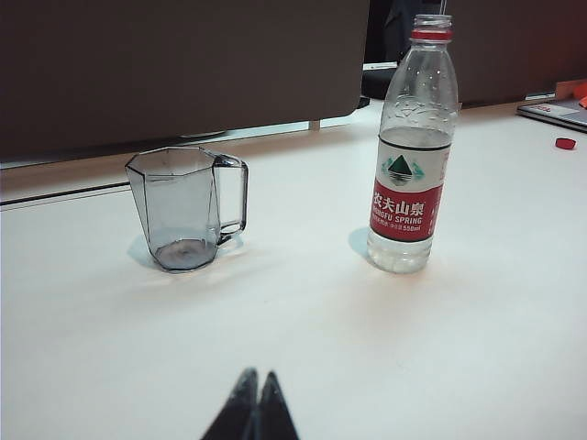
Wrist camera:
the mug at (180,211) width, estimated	10.6 cm.
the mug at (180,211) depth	37.5 cm.
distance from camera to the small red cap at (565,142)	78.1 cm.
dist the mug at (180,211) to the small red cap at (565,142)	73.9 cm.
